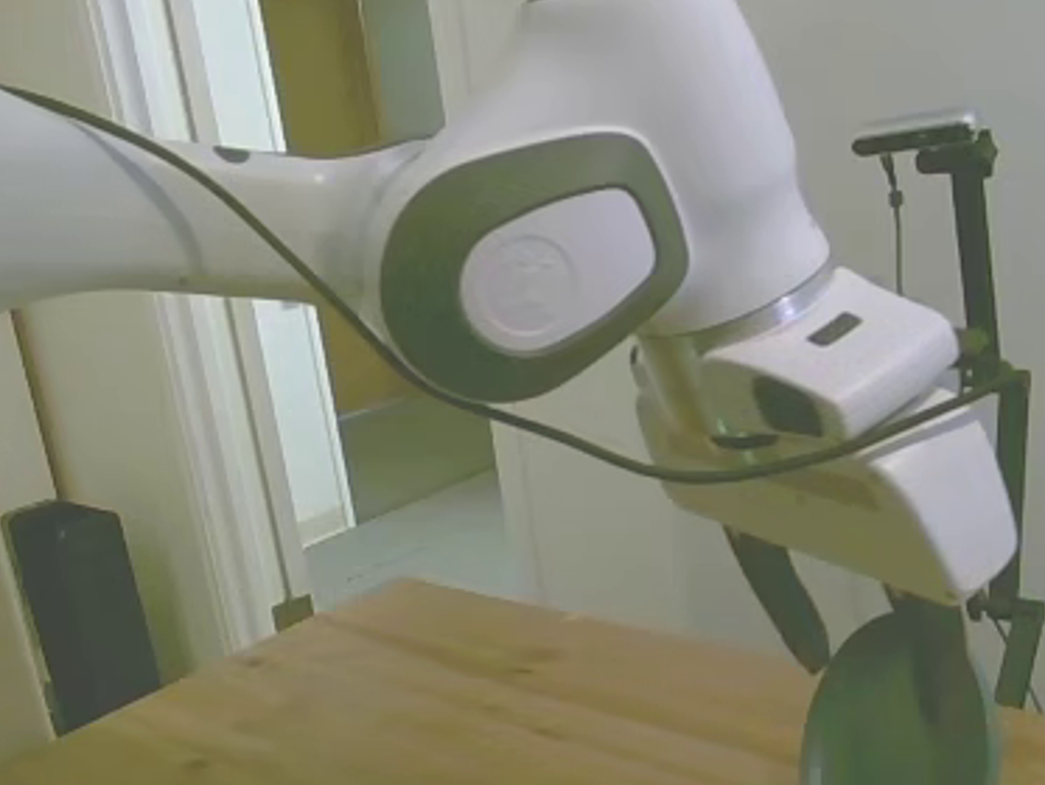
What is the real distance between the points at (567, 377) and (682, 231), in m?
0.07
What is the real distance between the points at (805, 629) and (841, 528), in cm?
12.6
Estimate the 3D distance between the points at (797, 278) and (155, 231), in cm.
25.3
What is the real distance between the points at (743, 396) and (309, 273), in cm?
19.4
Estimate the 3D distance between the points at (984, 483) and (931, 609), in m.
0.08
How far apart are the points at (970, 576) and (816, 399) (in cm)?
8.9
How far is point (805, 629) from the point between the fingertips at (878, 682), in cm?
4.5
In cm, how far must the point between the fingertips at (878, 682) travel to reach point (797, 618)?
5.0
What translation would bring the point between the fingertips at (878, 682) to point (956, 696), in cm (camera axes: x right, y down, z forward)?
2.2, -0.3, -4.6
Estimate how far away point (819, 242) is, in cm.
43.0
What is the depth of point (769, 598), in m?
0.56
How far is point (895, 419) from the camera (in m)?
0.40
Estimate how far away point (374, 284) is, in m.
0.39
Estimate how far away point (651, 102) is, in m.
0.39
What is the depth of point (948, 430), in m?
0.40
